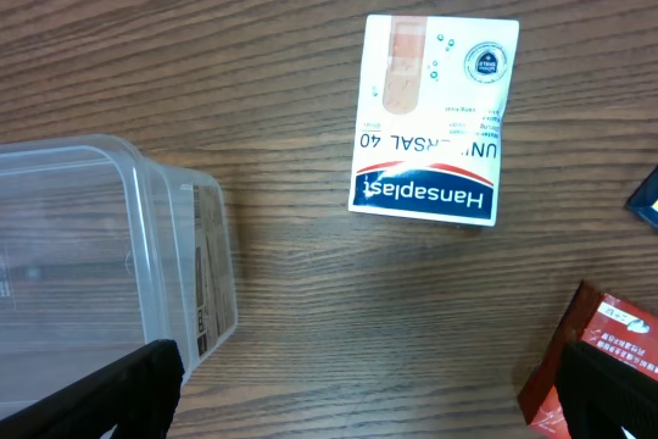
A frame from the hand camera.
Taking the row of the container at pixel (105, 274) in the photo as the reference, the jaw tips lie below it.
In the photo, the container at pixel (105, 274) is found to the left of the gripper.
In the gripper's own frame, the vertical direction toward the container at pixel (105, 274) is down.
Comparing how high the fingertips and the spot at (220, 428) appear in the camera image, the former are higher.
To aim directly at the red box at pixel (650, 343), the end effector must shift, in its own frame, down.
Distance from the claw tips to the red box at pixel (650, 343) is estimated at 19.3 cm.
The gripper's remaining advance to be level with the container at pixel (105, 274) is 16.2 cm.
